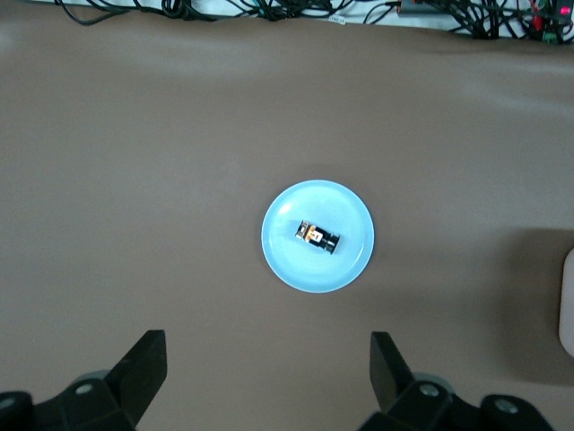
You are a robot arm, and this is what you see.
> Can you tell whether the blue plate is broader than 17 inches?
no
